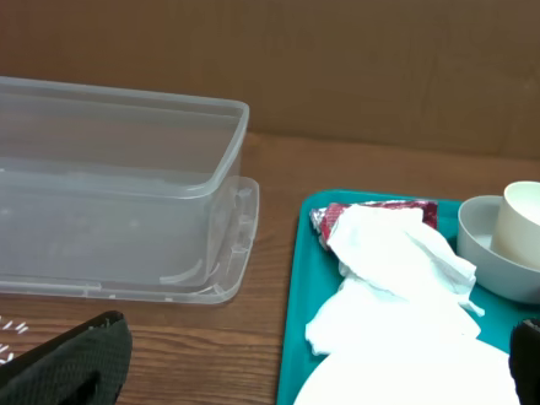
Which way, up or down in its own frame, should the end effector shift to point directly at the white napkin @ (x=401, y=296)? down
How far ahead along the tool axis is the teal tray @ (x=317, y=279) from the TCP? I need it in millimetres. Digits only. 207
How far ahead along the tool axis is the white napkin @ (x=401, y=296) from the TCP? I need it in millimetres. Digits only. 174
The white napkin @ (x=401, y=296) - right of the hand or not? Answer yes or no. yes
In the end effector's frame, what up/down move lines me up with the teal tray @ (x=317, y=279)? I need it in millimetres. down by 147
